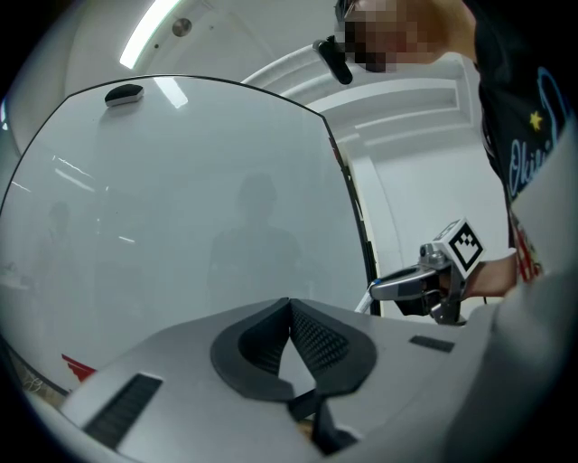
Tell me how far into the scene the spot at pixel (230, 264) sits, measured from the camera. Measure in cm. Round it. Format: JSON
=> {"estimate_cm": 20}
Say the depth of the spot at pixel (305, 235). Measure in cm. Round it. Format: JSON
=> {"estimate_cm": 28}
Between the spot at pixel (214, 288) and the spot at pixel (406, 204), how far is it in cm? Round it. Format: JSON
=> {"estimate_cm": 84}
Let me check the distance from the spot at pixel (298, 261) to the spot at pixel (181, 159). Measure in cm. Round it. Format: JSON
=> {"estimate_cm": 30}
Guess how far the spot at pixel (406, 204) is from the lens. Measure in cm. Round it. Format: JSON
=> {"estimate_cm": 56}
How far from the camera would you say the spot at pixel (181, 159) is in cm? Round it. Format: JSON
=> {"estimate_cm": 20}
